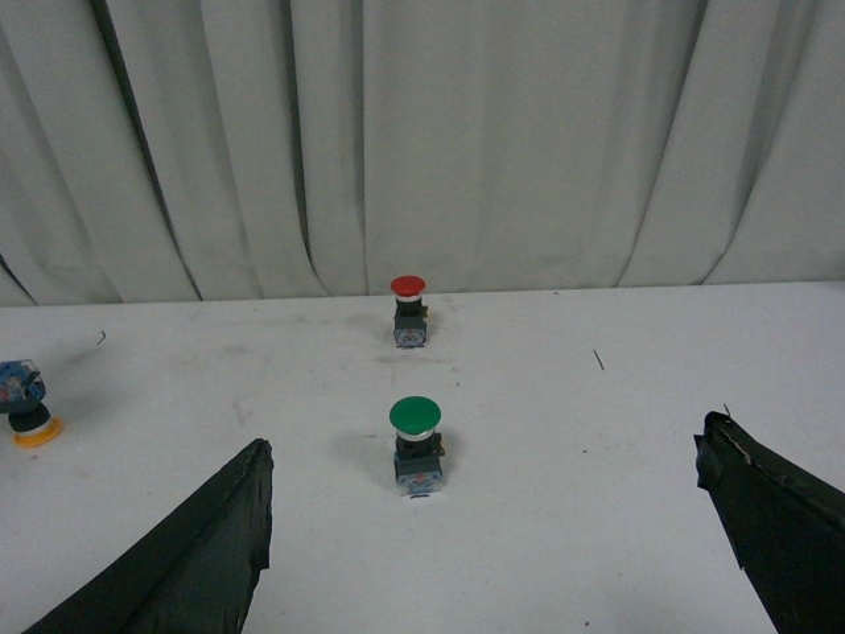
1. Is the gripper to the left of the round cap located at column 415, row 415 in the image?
No
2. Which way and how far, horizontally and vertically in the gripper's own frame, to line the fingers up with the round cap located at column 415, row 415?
Left by 1.5 cm; down by 18.4 cm
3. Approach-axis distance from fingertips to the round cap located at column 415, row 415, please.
22.6 cm
